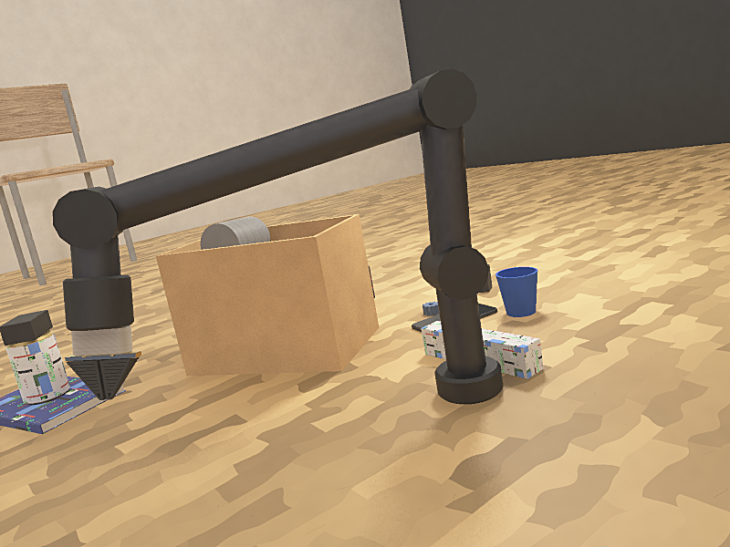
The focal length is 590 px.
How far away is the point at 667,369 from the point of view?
75.1 centimetres

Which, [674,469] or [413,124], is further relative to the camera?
[413,124]

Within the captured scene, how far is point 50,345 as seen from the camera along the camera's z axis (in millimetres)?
989

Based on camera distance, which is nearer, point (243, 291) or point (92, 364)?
point (92, 364)

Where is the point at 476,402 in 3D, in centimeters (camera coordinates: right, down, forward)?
(14.2, 16.4, 74.8)

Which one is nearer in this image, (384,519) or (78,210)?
(384,519)

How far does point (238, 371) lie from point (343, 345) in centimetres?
19.5

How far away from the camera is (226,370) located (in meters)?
1.011

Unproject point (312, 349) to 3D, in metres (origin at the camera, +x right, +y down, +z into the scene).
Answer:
(-0.084, 0.122, 0.945)

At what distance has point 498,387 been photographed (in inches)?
29.88

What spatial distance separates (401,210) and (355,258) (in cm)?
178.6

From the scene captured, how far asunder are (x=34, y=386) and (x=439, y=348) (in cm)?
67.0

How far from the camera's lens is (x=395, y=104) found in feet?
2.241

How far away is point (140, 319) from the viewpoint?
152.6cm

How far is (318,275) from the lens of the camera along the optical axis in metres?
0.906

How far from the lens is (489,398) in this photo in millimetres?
752

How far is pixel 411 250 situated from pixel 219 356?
0.907 metres
